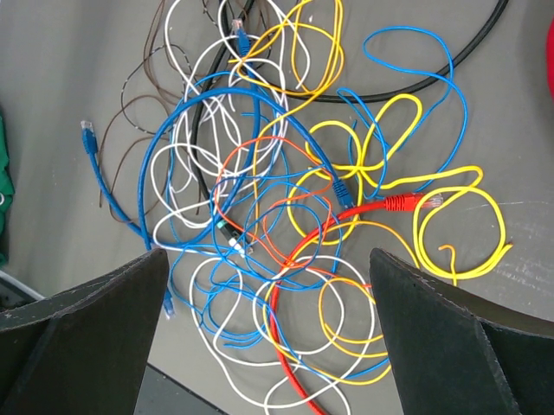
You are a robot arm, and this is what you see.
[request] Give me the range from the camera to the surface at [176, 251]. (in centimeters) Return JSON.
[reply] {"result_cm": 37.4}
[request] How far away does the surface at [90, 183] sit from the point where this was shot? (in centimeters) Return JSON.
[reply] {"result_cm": 43.0}
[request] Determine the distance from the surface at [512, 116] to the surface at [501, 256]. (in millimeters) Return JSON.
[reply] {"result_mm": 106}
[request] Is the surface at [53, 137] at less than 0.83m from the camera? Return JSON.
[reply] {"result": true}
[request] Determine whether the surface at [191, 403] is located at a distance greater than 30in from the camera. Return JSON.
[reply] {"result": false}
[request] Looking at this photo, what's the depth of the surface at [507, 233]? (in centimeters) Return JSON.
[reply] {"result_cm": 25.4}
